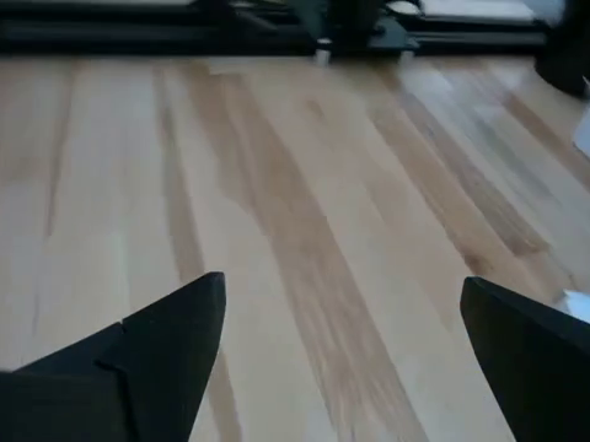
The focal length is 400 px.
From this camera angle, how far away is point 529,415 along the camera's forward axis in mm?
78

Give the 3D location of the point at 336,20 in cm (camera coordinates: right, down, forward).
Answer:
(4.6, -22.2, 43.8)

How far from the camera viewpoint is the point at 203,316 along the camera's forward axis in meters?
0.089

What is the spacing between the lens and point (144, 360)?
0.213ft

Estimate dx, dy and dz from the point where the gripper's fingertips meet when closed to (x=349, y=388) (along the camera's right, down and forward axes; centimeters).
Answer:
(1.5, 7.1, 10.4)

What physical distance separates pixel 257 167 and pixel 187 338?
24.1 centimetres

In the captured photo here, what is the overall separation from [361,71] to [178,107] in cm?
20.8

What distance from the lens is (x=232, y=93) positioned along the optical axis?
37.2 centimetres

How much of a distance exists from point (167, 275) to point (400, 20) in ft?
1.404

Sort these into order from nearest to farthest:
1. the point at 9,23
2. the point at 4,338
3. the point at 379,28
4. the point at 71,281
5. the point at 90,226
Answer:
1. the point at 4,338
2. the point at 71,281
3. the point at 90,226
4. the point at 9,23
5. the point at 379,28

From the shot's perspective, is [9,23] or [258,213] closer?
[258,213]

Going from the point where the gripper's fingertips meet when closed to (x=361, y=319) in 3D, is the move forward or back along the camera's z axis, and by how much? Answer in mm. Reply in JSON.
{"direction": "forward", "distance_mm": 132}

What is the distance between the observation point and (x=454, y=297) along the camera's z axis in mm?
261

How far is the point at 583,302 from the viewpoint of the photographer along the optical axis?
0.824 ft

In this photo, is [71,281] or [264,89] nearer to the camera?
[71,281]

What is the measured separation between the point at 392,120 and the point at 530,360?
0.336 m

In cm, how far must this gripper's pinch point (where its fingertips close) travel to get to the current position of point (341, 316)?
13.8

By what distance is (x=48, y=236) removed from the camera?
246 mm

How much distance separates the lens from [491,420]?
0.213 m

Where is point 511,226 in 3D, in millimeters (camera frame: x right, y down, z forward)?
(175, 4, 315)

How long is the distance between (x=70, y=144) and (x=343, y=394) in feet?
0.847

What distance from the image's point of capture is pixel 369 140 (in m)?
0.359

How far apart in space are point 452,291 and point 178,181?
0.678ft

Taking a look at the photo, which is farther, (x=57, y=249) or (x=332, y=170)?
(x=332, y=170)

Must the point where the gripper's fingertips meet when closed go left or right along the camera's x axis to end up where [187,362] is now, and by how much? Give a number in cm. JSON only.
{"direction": "left", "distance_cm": 3.6}

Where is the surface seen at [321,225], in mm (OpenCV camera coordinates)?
(19, 3, 285)

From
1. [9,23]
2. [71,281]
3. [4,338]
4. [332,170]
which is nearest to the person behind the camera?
[4,338]
